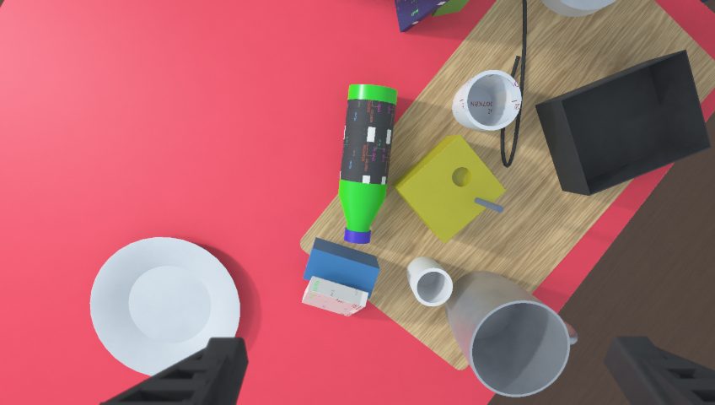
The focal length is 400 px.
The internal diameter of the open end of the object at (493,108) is 5 cm.
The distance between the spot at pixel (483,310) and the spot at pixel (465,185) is 13 cm.
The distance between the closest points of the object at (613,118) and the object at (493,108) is 4 cm.
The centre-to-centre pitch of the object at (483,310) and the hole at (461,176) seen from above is 17 cm.
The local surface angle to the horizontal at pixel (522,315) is 85°.
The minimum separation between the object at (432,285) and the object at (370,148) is 6 cm.
